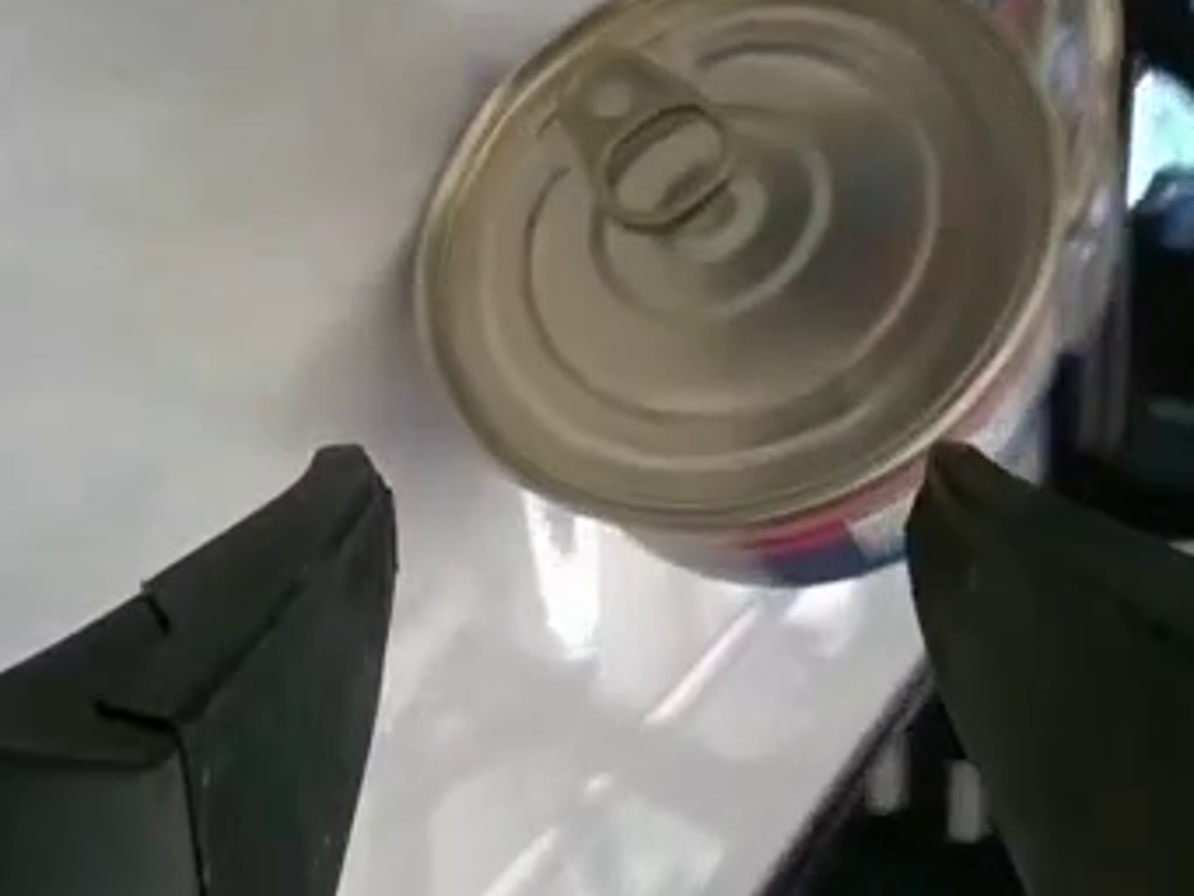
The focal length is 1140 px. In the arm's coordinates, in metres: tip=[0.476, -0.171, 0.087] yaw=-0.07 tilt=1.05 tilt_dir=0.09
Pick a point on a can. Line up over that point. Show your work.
Can: pixel (737, 246)
Where the gripper would land: (185, 410)
Offset right in the image ≈ 0.040 m
Offset up in the image ≈ 0.019 m
Image right, in the arm's axes = (cos(yaw), sin(yaw)) = (cos(-0.07), sin(-0.07)) = (0.998, -0.070)
Image up, in the arm's axes = (-sin(yaw), cos(yaw)) = (0.070, 0.998)
Move = offset right × image right + offset up × image up = 0.040 × (0.998, -0.070) + 0.019 × (0.070, 0.998) = (0.041, 0.016) m
Target = tip + move = (0.476, -0.171) + (0.041, 0.016) = (0.517, -0.155) m
Distance to move = √(0.041² + 0.016²) = 0.044 m
Already lined up (within 0.02 m)? 0.044 ≥ 0.02, so no
